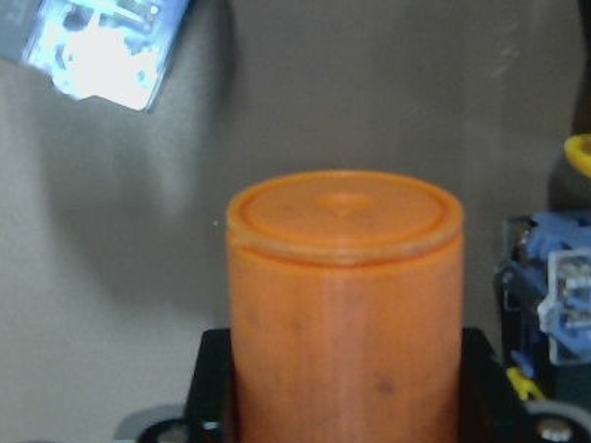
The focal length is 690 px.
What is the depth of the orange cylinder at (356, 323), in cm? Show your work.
Real span ≈ 4.2 cm
Edge pixels: (232, 323), (460, 323)
Span in the image = 460 - 232 = 228 px
Distance = focal length × real span / span in the image = 690 × 4.2 / 228 = 12.7 cm
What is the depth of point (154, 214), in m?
0.160
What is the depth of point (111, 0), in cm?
12.1
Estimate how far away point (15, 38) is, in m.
0.119
